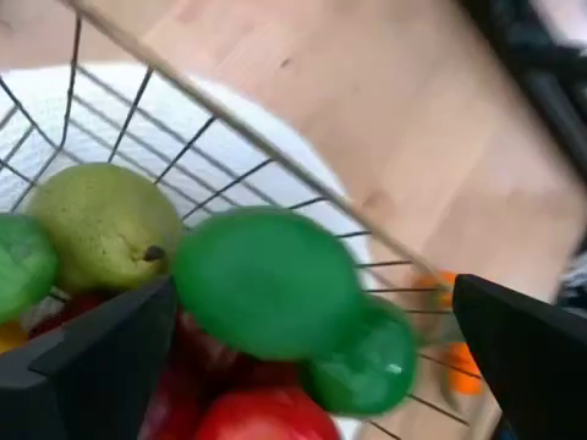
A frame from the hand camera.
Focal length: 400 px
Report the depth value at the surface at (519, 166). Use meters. 0.431 m.
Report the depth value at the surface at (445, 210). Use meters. 0.379 m.
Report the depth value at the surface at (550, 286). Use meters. 0.452 m.
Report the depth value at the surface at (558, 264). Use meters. 0.458 m.
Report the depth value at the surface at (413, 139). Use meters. 0.365 m.
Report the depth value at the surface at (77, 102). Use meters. 0.238 m.
